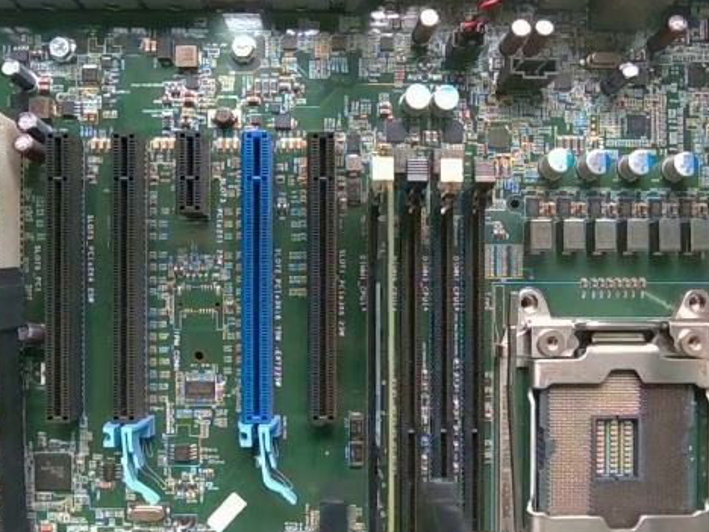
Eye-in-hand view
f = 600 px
[request] How far away does the spot at pixel (x=284, y=306) sit from the point where this was shot?
[a] 19.4 cm
[b] 37.5 cm
[reply] [a]
[request] depth of the spot at pixel (x=693, y=349)
[a] 19.4 cm
[b] 39.2 cm
[reply] [a]
[request] Kindly provide the distance between the spot at pixel (x=693, y=349) and the spot at pixel (x=693, y=453).
[a] 1.8 cm
[b] 7.1 cm
[c] 14.3 cm
[d] 3.5 cm
[reply] [d]
[request] What's the camera's distance to the spot at pixel (x=61, y=343)?
[a] 11.2 cm
[b] 18.3 cm
[c] 49.3 cm
[d] 30.1 cm
[reply] [b]
[request] Tell me the distance between the camera and the spot at pixel (x=32, y=525).
[a] 8.8 cm
[b] 18.6 cm
[c] 12.8 cm
[d] 6.0 cm
[reply] [b]
[request] Estimate how far from the lens the spot at pixel (x=474, y=299) is.
[a] 19.5 cm
[b] 11.0 cm
[reply] [a]
